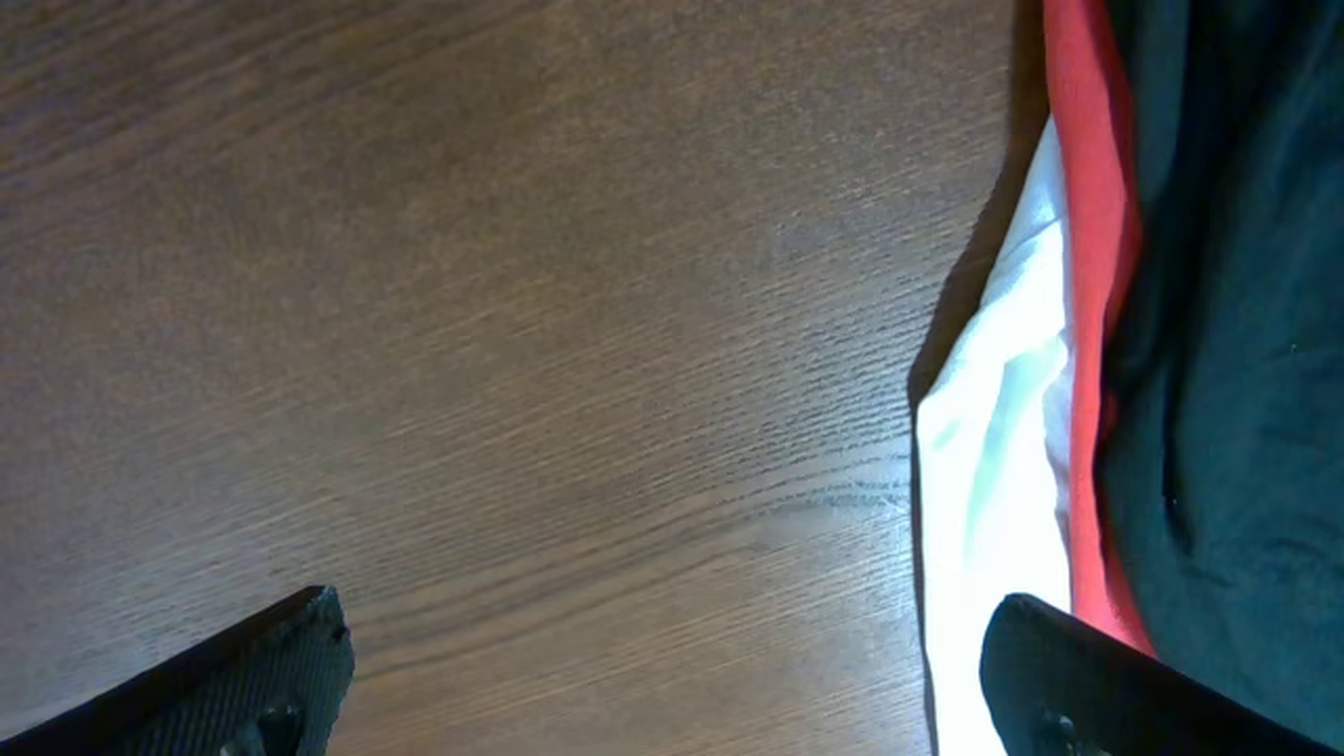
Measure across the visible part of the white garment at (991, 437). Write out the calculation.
Real span ≈ 4.6 cm
Opposite edges: (916, 437), (1067, 438)
Span in pixels = √((1067 − 916)² + (438 − 437)²) = 151 px
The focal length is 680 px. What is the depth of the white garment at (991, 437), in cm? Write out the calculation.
Distance = focal length × real span / span in pixels = 680 × 4.6 / 151 = 20.7 cm
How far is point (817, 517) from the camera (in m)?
0.23
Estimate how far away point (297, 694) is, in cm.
8.2
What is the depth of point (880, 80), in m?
0.19
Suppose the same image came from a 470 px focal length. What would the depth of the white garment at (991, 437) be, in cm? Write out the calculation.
Distance = focal length × real span / span in pixels = 470 × 4.6 / 151 = 14.3 cm
